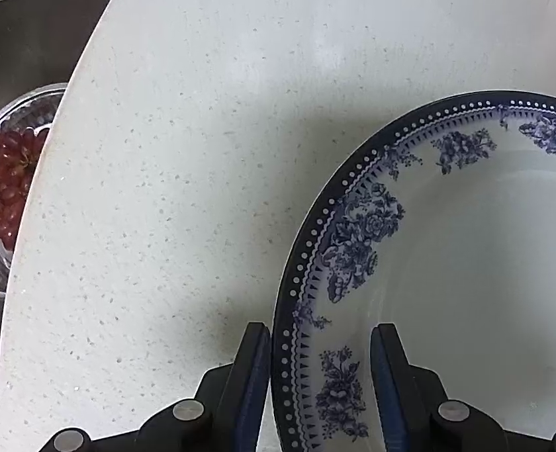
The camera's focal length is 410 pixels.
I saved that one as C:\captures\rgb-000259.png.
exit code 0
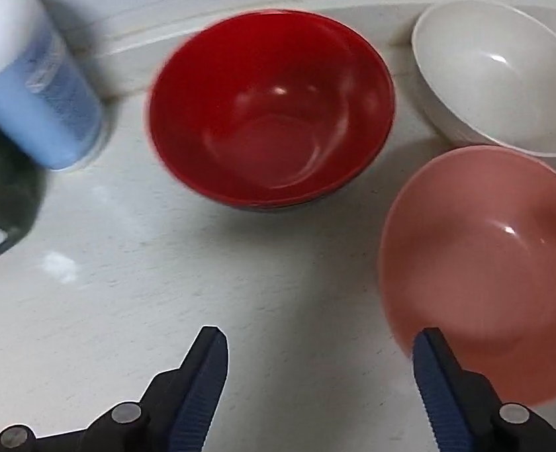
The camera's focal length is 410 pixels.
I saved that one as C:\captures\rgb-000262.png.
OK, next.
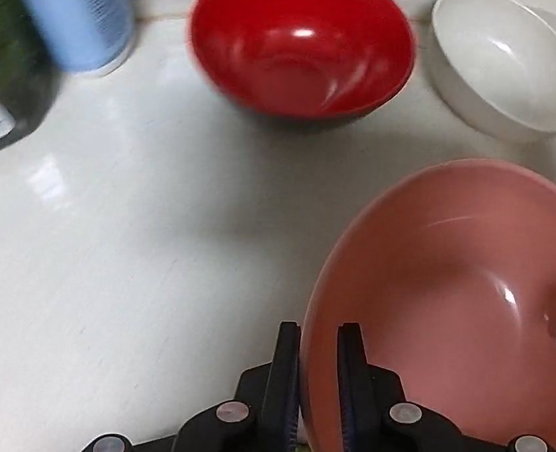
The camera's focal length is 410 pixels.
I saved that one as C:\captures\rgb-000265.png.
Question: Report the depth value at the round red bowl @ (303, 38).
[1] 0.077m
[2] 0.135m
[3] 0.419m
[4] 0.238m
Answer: [4]

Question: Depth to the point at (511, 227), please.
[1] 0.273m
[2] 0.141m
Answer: [2]

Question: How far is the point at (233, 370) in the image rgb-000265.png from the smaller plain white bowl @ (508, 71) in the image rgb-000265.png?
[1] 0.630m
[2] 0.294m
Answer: [2]

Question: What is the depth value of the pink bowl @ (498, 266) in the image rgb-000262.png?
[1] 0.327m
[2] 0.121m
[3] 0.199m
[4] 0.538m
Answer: [3]

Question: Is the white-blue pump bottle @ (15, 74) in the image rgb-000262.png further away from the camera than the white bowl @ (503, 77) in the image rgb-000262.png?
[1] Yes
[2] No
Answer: [2]

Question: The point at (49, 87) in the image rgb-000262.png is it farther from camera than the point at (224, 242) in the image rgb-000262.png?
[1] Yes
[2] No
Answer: [2]

